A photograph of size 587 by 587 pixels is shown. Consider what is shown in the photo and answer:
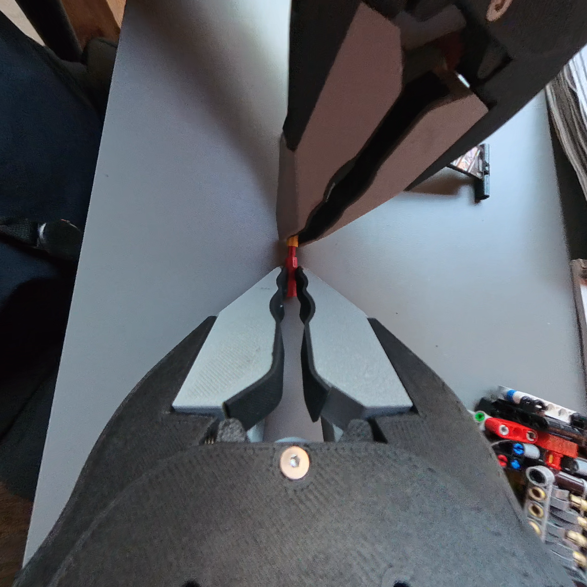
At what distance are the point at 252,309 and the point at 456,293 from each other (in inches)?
5.64

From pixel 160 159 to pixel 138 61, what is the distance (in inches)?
2.78

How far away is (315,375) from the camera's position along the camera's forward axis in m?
0.072

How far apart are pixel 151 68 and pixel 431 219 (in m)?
0.214

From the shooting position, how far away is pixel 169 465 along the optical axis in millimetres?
49

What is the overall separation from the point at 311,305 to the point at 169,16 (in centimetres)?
22.6

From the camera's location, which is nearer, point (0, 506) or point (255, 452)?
point (255, 452)

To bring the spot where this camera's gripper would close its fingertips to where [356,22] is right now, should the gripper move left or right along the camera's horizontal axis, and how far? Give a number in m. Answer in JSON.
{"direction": "right", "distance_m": 0.016}

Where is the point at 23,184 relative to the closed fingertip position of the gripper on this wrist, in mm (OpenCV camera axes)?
(-176, -57, 8)

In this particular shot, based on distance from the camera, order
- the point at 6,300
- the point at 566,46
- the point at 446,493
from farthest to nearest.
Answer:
1. the point at 6,300
2. the point at 566,46
3. the point at 446,493

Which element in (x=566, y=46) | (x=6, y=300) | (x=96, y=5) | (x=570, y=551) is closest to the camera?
(x=566, y=46)

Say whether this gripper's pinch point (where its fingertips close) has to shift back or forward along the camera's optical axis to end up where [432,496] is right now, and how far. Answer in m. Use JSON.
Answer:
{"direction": "back", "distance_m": 0.107}

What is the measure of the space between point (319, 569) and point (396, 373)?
0.049 m

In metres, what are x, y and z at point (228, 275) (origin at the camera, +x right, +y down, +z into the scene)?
(-0.040, -0.011, 0.152)

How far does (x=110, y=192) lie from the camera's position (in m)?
0.150

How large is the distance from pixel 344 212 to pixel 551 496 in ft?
0.571

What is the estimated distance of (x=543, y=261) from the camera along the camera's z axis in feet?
0.578

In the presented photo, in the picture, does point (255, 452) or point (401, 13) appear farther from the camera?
point (401, 13)

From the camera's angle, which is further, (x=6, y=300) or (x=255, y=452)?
(x=6, y=300)

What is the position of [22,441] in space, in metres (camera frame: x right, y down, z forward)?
(-0.225, 0.123, 0.204)

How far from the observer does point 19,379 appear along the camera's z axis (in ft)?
0.672

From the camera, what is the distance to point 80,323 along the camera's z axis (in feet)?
0.456

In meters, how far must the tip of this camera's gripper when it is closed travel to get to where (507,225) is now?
0.160

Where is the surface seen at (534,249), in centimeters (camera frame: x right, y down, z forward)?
(17.3, -3.2, 17.7)

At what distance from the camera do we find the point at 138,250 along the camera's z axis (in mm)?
148

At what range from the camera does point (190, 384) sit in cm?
7.0

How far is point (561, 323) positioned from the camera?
171 mm
